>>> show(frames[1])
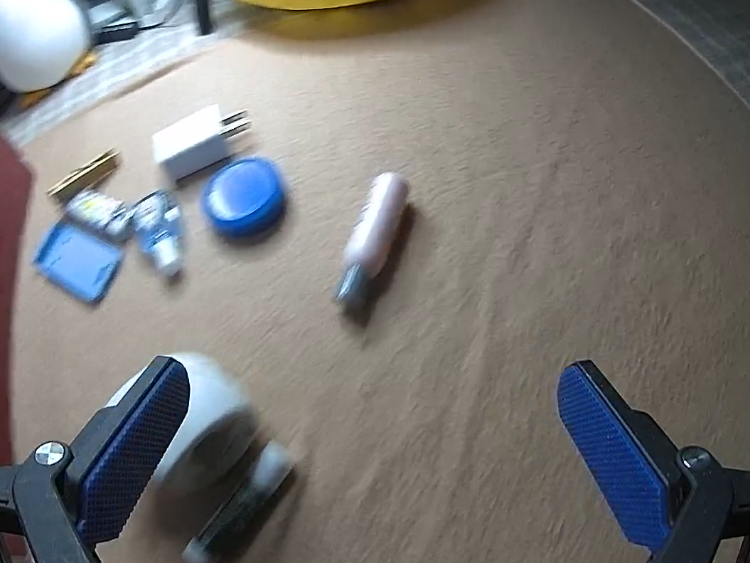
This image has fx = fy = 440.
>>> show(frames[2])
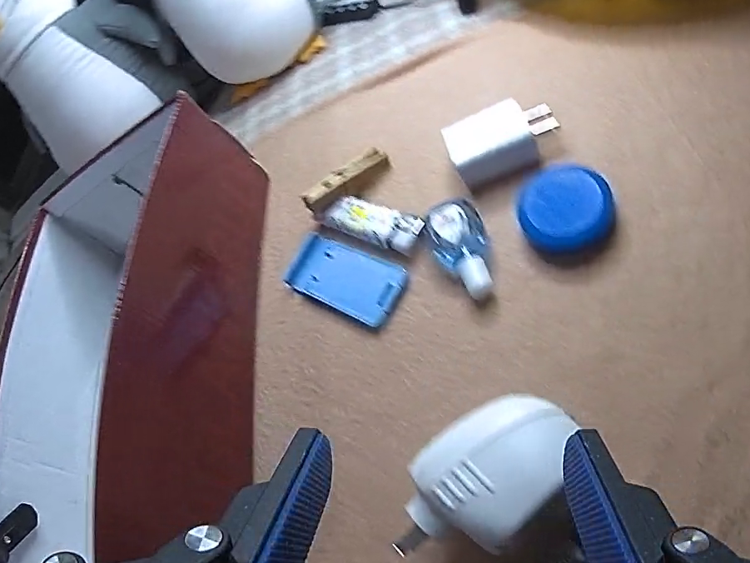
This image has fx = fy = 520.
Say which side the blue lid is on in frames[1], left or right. Left.
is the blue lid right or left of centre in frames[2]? Right.
